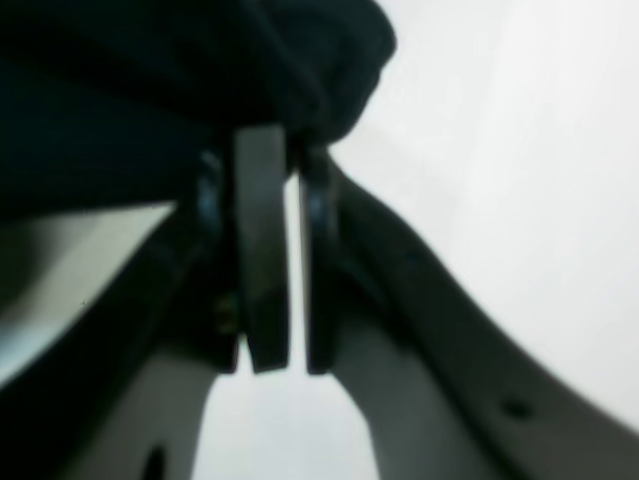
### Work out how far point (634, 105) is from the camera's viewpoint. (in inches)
Approx. 11.1 in.

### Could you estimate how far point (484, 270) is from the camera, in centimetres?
Approx. 23.4 cm.

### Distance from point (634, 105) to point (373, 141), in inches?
Approx. 6.0 in.

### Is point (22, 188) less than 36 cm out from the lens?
Yes.

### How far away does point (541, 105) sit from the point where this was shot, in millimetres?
Approx. 254 mm.

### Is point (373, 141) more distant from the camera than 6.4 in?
Yes.

